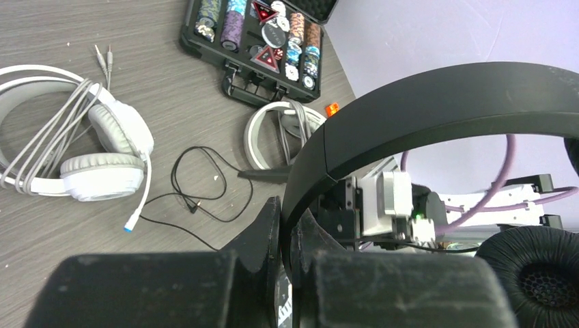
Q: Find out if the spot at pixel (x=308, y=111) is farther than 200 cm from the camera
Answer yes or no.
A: no
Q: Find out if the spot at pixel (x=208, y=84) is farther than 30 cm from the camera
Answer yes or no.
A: yes
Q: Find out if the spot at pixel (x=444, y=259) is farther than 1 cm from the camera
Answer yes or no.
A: yes
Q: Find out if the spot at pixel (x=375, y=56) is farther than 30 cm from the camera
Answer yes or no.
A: yes
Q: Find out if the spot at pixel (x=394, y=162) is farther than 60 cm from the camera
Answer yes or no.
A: yes
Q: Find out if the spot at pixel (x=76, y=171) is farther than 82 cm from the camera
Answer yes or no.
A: no
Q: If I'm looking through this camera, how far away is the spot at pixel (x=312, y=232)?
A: The depth is 9.3 cm.
